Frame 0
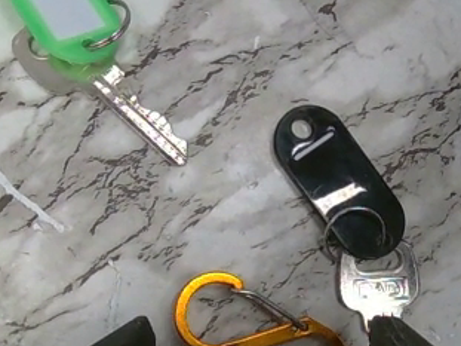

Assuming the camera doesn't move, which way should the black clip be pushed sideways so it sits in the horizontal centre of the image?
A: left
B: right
A: left

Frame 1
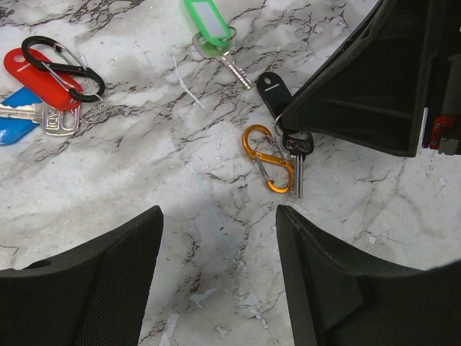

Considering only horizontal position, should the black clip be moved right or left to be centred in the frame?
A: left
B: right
B: right

